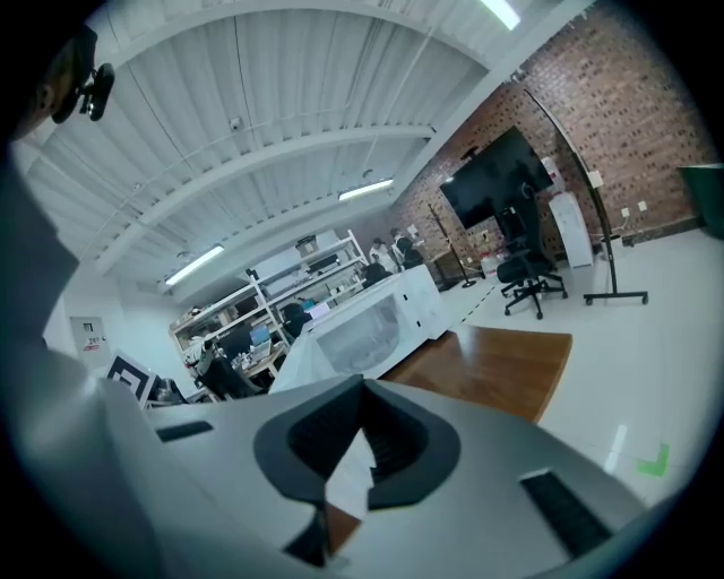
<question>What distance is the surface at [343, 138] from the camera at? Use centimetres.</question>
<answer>From the viewpoint of this photo, the surface at [343, 138] is 174.7 centimetres away.</answer>
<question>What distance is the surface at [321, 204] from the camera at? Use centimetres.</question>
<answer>The surface at [321, 204] is at a depth of 322.2 centimetres.</answer>
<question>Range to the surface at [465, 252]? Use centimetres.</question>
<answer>The surface at [465, 252] sits 301.3 centimetres from the camera.</answer>
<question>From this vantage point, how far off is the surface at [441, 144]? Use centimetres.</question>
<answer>The camera sees the surface at [441, 144] at a depth of 230.2 centimetres.</answer>
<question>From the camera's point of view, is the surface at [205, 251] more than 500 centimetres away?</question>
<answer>no</answer>
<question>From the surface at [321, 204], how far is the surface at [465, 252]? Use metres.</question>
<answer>The distance of the surface at [321, 204] from the surface at [465, 252] is about 3.029 metres.</answer>
